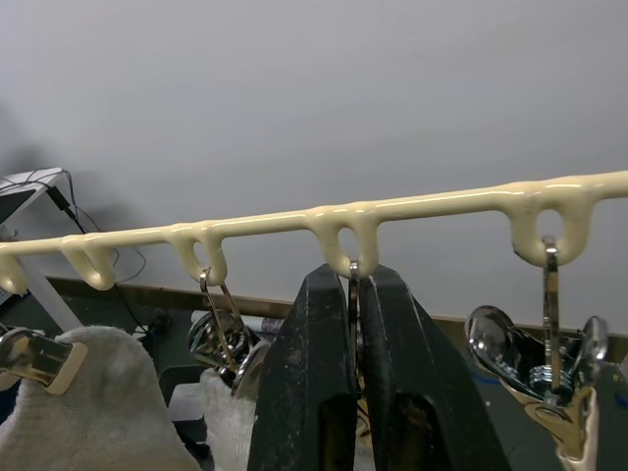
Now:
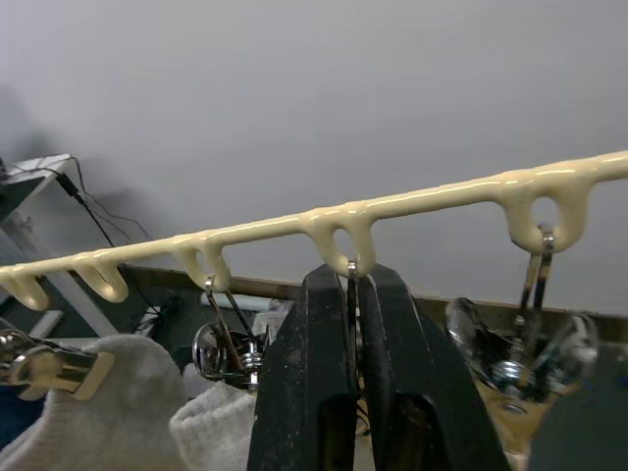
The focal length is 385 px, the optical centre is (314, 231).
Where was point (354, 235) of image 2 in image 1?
moved
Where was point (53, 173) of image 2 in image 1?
[44, 186]
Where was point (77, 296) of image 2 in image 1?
[62, 313]
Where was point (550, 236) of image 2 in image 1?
moved
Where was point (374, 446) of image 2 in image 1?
on the gripper
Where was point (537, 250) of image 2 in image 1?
on the gripper
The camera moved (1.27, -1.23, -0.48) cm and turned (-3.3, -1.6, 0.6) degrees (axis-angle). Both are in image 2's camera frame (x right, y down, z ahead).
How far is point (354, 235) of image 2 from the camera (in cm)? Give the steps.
In image 1: it moved, so can't triangulate
Depth by eye: about 8.8 cm
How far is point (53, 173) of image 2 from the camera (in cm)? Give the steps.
In image 1: (44, 186)
Lens distortion: small
Corrected for the turn = (44, 186) rotated by (3.3, 1.6, -0.6) degrees = (57, 167)
Shift in y = 167 - 173 = -6 px, too small to triangulate
Depth by eye: about 93.2 cm
